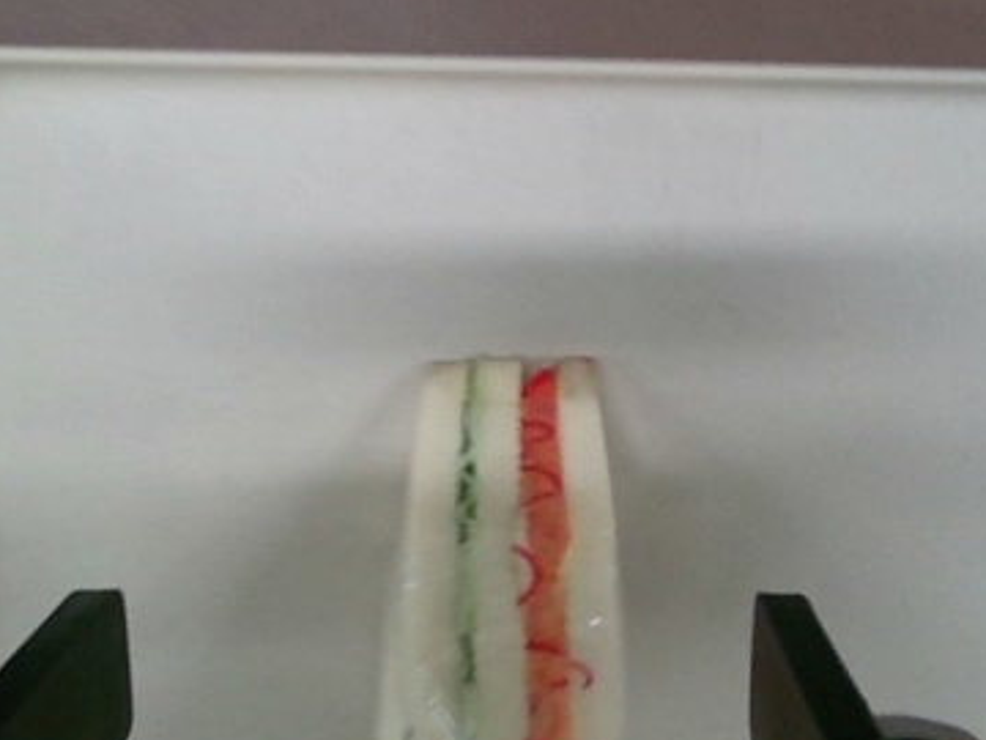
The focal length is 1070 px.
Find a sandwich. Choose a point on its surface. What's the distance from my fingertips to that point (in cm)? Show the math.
Where the fingertips would meet: at (449, 609), depth ≈ 16.3 cm
Sandwich: at (499, 653), depth ≈ 22.4 cm
Ahead = object depth - fingertip depth = 22.4 - 16.3 = 6.1 cm
Right of the fingertips ≈ 0.6 cm
Down from the fingertips ≈ 2.9 cm
Straight-line distance = sqrt(ahead^2 + right^2 + down^2) = sqrt(6.1^2 + 0.6^2 + 2.9^2) = 6.8 cm
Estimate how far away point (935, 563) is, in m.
0.315
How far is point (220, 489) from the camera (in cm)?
29.6
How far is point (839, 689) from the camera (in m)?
0.121
